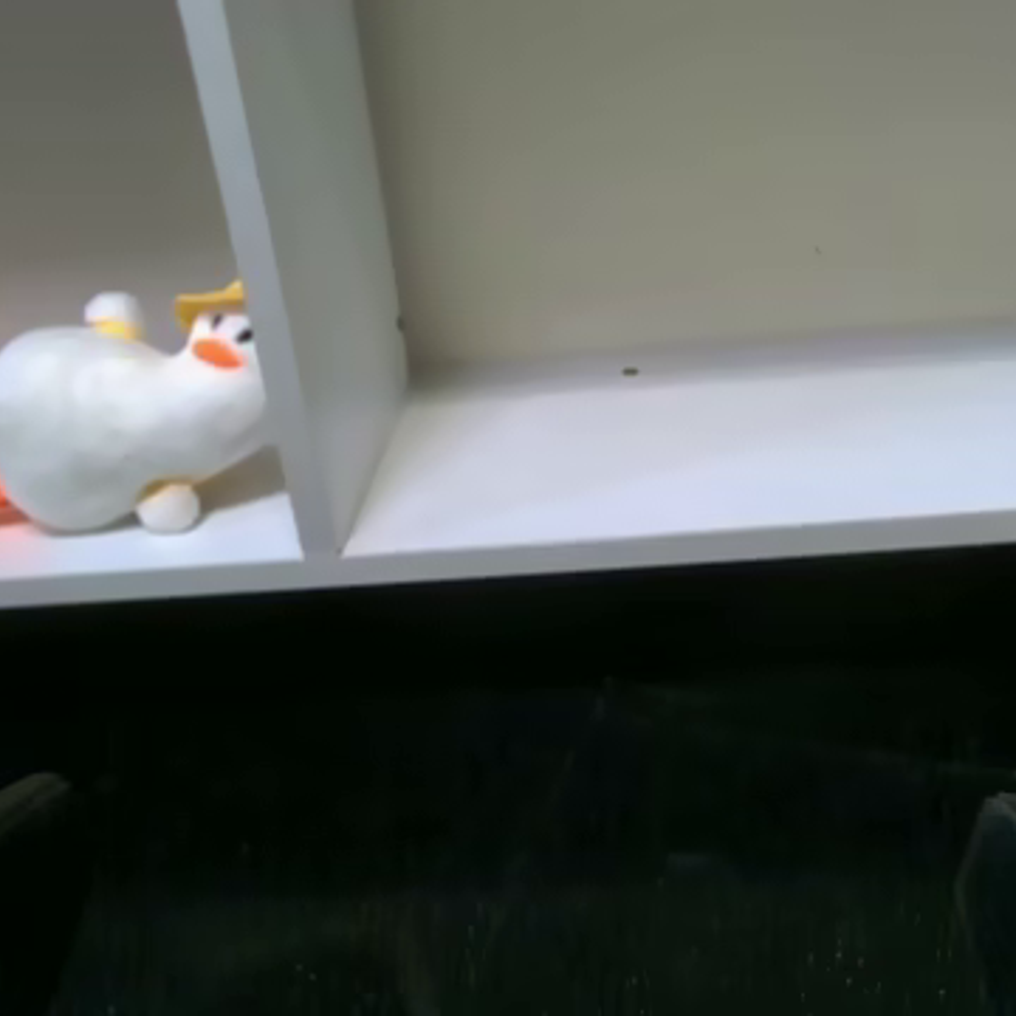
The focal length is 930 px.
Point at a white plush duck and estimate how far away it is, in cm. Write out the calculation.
Position in the image: (119, 421)
Opposite edges: (53, 327), (70, 529)
Span in the image = √((70 − 53)² + (529 − 327)²) = 203 px
Physical span ≈ 7.6 cm
Distance = focal length × physical span / span in the image = 930 × 7.6 / 203 = 34.8 cm
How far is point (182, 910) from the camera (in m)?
0.31
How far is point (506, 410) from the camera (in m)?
0.43
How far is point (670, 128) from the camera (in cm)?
43.1
